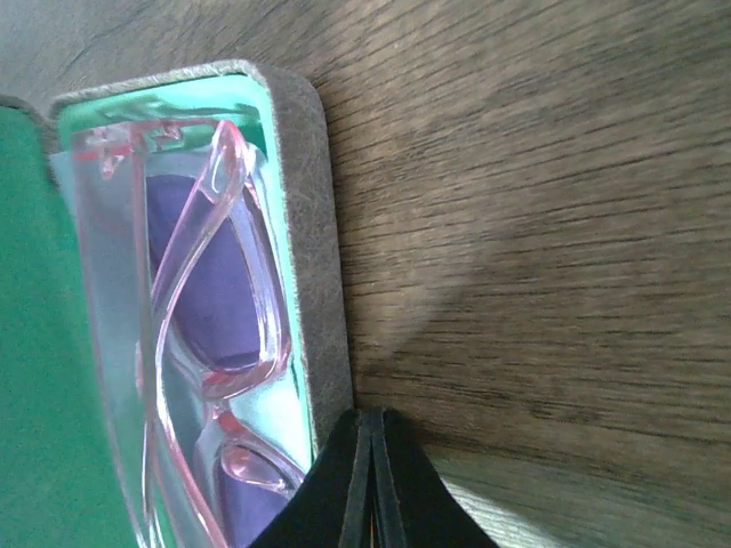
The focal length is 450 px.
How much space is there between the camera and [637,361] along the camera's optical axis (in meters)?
0.06

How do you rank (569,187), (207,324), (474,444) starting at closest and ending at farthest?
(569,187)
(474,444)
(207,324)

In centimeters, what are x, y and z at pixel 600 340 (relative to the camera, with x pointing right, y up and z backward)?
(3.4, -1.0, -6.3)

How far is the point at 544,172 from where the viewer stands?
6.2cm

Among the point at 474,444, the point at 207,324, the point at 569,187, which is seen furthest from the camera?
the point at 207,324

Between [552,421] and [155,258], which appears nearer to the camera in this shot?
[552,421]

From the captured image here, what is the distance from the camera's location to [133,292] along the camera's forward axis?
0.356 ft

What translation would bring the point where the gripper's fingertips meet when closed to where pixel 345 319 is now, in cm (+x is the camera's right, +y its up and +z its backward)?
(-0.5, 2.5, 0.0)

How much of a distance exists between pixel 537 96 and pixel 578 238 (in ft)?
0.07

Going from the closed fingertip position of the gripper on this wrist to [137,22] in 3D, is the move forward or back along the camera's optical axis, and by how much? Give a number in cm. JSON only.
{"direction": "forward", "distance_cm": 2.0}

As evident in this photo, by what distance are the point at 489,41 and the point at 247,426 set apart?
3.62 inches

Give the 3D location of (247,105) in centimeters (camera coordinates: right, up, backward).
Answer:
(-2.0, 3.0, -7.8)

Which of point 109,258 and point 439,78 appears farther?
point 109,258

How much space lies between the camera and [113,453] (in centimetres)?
11.1

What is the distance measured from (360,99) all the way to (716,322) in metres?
0.06

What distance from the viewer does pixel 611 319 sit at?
0.06m

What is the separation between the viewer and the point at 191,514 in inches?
4.58

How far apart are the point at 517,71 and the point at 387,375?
0.06m

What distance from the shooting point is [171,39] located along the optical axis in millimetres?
107

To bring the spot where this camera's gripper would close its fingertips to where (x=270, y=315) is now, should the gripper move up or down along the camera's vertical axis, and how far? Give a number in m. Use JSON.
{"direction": "up", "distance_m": 0.026}

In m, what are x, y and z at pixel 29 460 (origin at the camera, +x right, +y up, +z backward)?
(-0.072, -0.040, -0.095)

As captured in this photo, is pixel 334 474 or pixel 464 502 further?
pixel 464 502

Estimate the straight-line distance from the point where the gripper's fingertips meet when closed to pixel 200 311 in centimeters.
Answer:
4.8

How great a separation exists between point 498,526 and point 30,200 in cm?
11.8

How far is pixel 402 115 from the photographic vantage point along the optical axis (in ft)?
0.24

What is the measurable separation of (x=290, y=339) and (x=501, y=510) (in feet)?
0.17

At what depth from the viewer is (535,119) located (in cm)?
6.0
